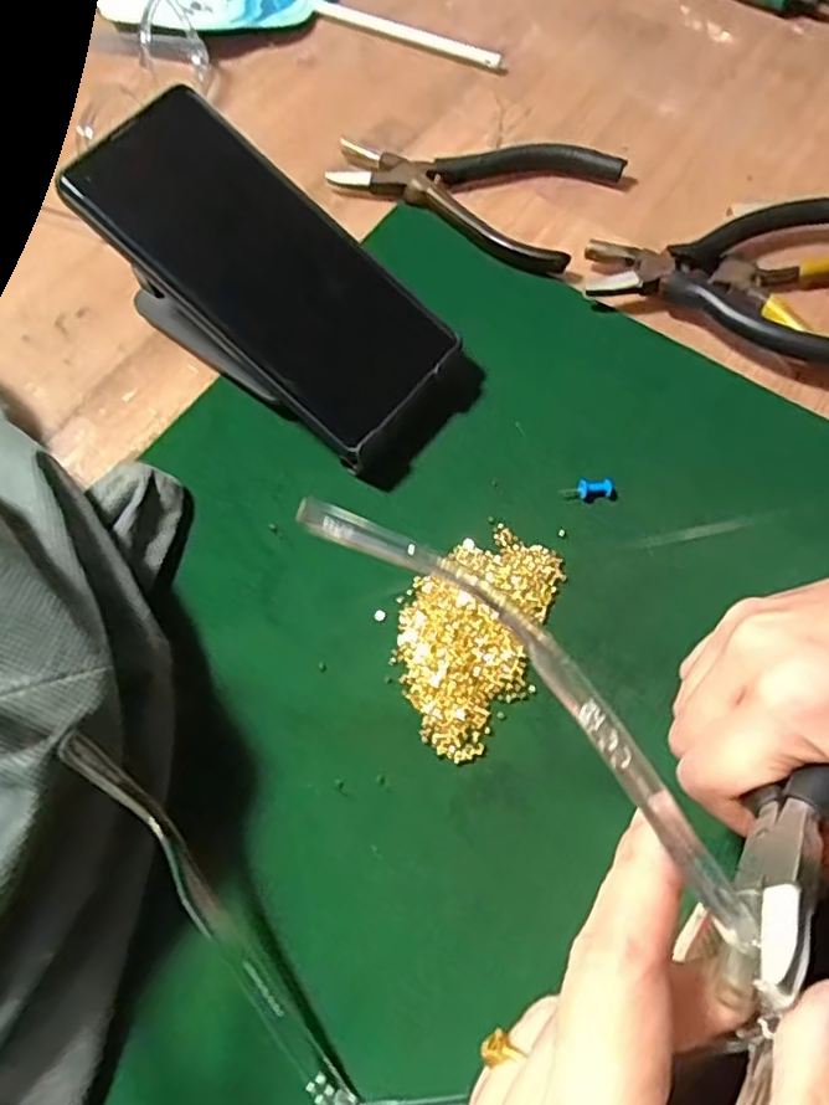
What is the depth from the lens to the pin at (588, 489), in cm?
30.3
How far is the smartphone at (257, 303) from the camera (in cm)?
30.3
